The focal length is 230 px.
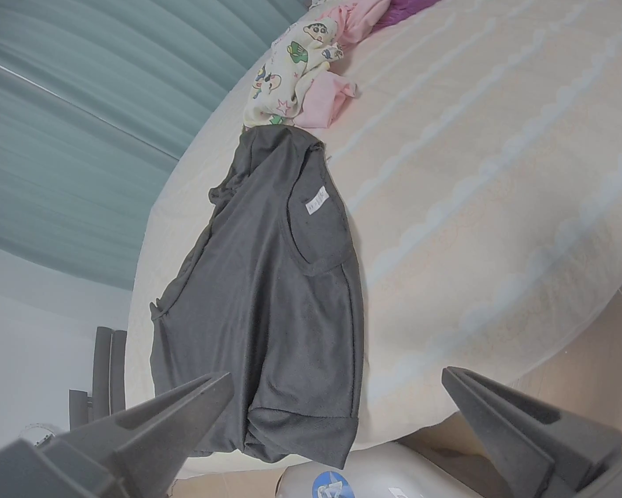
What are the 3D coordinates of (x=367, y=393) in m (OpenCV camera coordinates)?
(0.042, 0.112, 0.154)

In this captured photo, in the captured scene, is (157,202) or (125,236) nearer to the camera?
(157,202)

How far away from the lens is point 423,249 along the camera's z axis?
0.16m

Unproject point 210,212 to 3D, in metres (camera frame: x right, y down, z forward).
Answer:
(-0.220, -0.081, 0.481)

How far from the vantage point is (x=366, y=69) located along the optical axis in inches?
11.87

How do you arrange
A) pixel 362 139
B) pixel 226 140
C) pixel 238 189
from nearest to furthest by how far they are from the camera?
pixel 362 139 → pixel 238 189 → pixel 226 140

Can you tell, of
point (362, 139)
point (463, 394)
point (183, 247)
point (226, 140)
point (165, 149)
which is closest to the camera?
point (463, 394)

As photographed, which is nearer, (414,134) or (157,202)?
(414,134)

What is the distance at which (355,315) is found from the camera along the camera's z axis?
0.563 feet

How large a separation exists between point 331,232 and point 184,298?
1.202 ft

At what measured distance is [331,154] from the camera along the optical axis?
275 millimetres

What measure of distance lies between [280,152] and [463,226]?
11.05 inches

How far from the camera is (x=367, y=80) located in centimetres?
28.8

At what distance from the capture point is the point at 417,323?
0.15 meters

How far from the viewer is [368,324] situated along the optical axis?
6.71 inches

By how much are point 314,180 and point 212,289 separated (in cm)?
23.5

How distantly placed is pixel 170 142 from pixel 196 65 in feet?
1.79

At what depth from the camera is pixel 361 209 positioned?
0.21 m

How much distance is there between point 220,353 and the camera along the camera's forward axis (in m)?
0.28

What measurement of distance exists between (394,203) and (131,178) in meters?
1.98

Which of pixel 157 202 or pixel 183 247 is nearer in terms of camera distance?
pixel 183 247

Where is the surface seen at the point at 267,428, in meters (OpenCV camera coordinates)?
(-0.040, 0.153, 0.163)

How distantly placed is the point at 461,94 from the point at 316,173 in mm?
188
